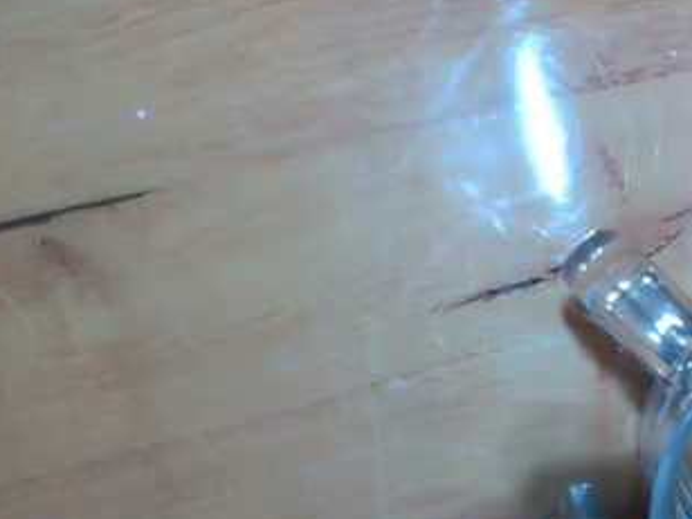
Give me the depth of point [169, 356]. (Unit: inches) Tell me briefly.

The distance from the camera to point [169, 356] is 13.6 inches.

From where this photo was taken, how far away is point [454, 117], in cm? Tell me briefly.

Point [454, 117] has a depth from the camera of 33.0 centimetres.

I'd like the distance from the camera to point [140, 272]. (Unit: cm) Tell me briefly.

Point [140, 272] has a depth from the camera of 34.8 centimetres.

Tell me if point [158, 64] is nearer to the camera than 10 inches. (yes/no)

No.

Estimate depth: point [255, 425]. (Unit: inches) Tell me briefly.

The camera sees point [255, 425] at a depth of 13.4 inches.

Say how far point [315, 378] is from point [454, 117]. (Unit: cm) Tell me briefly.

The real-world distance between point [315, 378] and point [454, 117] is approximately 9.6 centimetres.

